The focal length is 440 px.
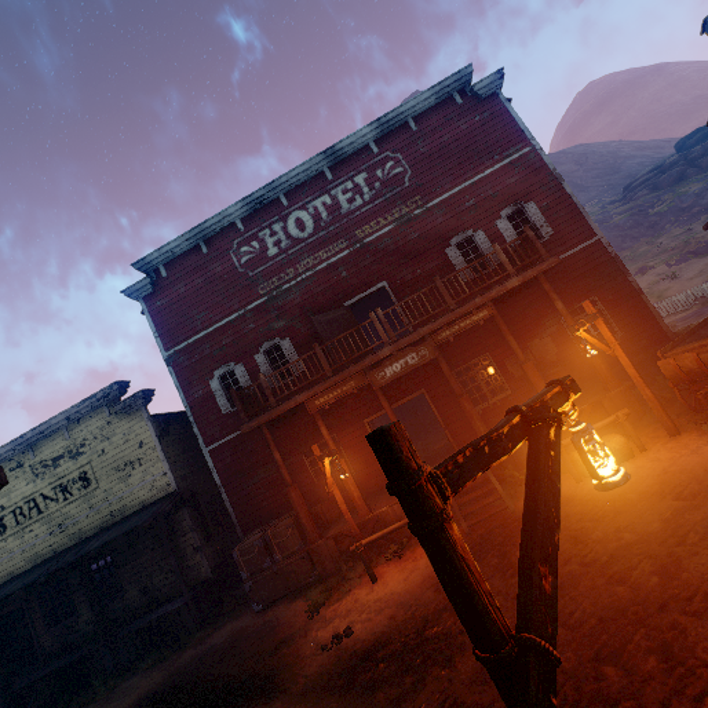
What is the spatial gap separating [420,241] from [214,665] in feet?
45.0

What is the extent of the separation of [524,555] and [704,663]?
3768mm

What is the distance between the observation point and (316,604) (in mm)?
10984

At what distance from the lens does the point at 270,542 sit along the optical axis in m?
13.4

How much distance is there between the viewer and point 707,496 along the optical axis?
712 cm

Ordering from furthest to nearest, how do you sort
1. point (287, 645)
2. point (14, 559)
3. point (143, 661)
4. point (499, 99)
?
point (14, 559), point (499, 99), point (143, 661), point (287, 645)

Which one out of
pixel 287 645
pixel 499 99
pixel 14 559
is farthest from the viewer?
pixel 14 559

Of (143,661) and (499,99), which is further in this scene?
(499,99)

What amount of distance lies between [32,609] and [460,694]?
59.6ft

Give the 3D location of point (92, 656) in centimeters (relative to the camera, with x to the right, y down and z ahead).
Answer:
(-828, 946, 1449)

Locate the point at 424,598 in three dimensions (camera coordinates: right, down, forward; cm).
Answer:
(131, 452, 871)

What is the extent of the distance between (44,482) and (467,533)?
16.1 meters

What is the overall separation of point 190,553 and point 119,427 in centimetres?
538

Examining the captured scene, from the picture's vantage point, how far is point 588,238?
15.1 meters

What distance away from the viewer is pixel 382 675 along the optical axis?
7.05 m

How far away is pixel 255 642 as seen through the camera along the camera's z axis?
10988mm

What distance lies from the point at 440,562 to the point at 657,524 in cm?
661

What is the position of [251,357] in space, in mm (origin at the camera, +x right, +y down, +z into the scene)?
(-3883, 52, 16505)

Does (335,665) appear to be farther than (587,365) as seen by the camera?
No

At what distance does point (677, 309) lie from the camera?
27.5m

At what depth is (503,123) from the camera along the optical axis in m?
15.7

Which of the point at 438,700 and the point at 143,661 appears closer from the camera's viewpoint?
the point at 438,700

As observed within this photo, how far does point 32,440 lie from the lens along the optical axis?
1719 centimetres
